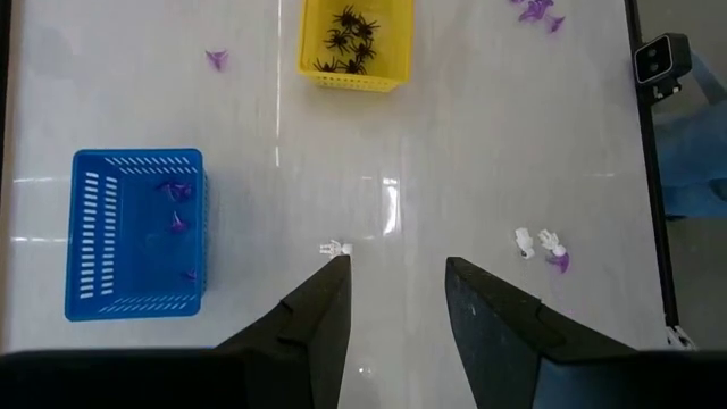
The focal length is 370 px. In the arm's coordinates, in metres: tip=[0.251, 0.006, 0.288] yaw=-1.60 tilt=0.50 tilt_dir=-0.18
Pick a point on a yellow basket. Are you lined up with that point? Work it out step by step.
Yellow basket: pixel (390, 41)
Going straight down, the gripper lands at: (355, 265)
Error right in the image ~ 0.040 m
Error up in the image ~ 0.254 m
Image right, in the arm's axes = (cos(yaw), sin(yaw)) = (cos(-1.60), sin(-1.60)) = (-0.029, -1.000)
Image up, in the arm's axes = (-sin(yaw), cos(yaw)) = (1.000, -0.029)
Move = error right * image right + error up * image up = 0.040 * (-0.029, -1.000) + 0.254 * (1.000, -0.029) = (0.253, -0.047) m
Target = tip + move = (0.251, 0.006) + (0.253, -0.047) = (0.504, -0.041) m
Distance to move = sqrt(0.253**2 + (-0.047)**2) = 0.257 m
Lined up (within 0.02 m)? 0.257 >= 0.02, so no
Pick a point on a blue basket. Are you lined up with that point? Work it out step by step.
Blue basket: pixel (138, 255)
Going straight down, the gripper lands at: (355, 265)
Error right in the image ~ -0.224 m
Error up in the image ~ 0.011 m
Image right, in the arm's axes = (cos(yaw), sin(yaw)) = (cos(-1.60), sin(-1.60)) = (-0.029, -1.000)
Image up, in the arm's axes = (-sin(yaw), cos(yaw)) = (1.000, -0.029)
Move = error right * image right + error up * image up = -0.224 * (-0.029, -1.000) + 0.011 * (1.000, -0.029) = (0.017, 0.224) m
Target = tip + move = (0.251, 0.006) + (0.017, 0.224) = (0.268, 0.230) m
Distance to move = sqrt(0.017**2 + 0.224**2) = 0.225 m
Lined up (within 0.02 m)? 0.225 >= 0.02, so no
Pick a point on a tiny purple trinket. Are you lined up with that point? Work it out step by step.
Tiny purple trinket: pixel (216, 56)
Going straight down, the gripper lands at: (355, 265)
Error right in the image ~ -0.156 m
Error up in the image ~ 0.231 m
Image right, in the arm's axes = (cos(yaw), sin(yaw)) = (cos(-1.60), sin(-1.60)) = (-0.029, -1.000)
Image up, in the arm's axes = (-sin(yaw), cos(yaw)) = (1.000, -0.029)
Move = error right * image right + error up * image up = -0.156 * (-0.029, -1.000) + 0.231 * (1.000, -0.029) = (0.236, 0.149) m
Target = tip + move = (0.251, 0.006) + (0.236, 0.149) = (0.487, 0.155) m
Distance to move = sqrt(0.236**2 + 0.149**2) = 0.279 m
Lined up (within 0.02 m)? 0.279 >= 0.02, so no
